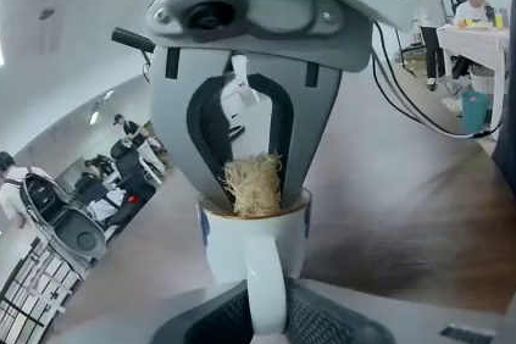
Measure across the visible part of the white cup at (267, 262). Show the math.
True size ~ 6.7 cm
Endpoints: (210, 267), (303, 260)
Size in the image = sqrt((303 - 210)**2 + (267 - 260)**2) = 93 px
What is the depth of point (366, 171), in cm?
22.8
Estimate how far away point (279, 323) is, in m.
0.095
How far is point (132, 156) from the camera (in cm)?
193.0
